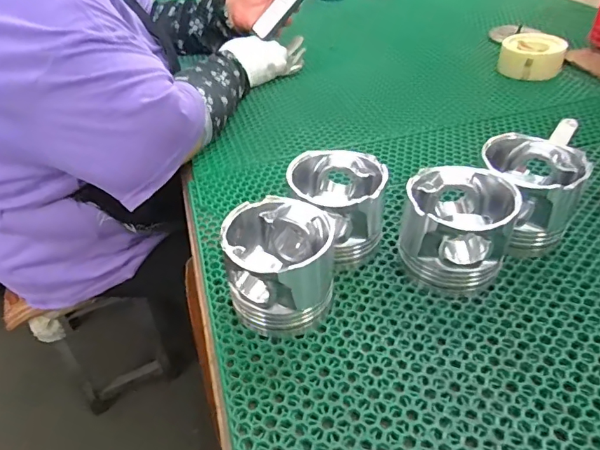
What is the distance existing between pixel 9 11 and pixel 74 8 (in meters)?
0.08

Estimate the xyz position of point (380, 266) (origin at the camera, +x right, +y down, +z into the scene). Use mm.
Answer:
(81, 42, 469)

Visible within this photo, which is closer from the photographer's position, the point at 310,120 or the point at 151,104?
the point at 151,104

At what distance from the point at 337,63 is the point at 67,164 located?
0.49 meters

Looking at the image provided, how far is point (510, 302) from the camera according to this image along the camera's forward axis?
0.43 meters

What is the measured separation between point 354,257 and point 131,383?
0.83m

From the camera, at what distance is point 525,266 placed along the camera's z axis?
1.509 feet

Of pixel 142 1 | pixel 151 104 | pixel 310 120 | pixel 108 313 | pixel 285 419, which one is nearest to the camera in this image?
pixel 285 419

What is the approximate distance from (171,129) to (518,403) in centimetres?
46.7

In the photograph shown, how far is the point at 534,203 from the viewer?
42.7 cm

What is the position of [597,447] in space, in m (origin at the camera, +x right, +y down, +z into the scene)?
(0.206, 0.155, 0.330)

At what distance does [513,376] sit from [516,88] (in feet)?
1.75

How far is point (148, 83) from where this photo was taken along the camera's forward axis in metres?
0.55

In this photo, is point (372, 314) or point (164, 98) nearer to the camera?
point (372, 314)

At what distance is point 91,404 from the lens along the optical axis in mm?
1048

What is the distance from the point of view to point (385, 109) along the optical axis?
711mm

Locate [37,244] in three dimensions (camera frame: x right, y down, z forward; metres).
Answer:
(-0.432, 0.032, 0.740)

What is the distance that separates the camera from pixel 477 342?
0.40 meters

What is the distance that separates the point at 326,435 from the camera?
13.54 inches

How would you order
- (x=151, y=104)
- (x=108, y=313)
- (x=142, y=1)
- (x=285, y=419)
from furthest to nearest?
1. (x=108, y=313)
2. (x=142, y=1)
3. (x=151, y=104)
4. (x=285, y=419)

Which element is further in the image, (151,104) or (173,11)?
(173,11)

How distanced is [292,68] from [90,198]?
406 mm

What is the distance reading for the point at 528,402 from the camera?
0.36 metres
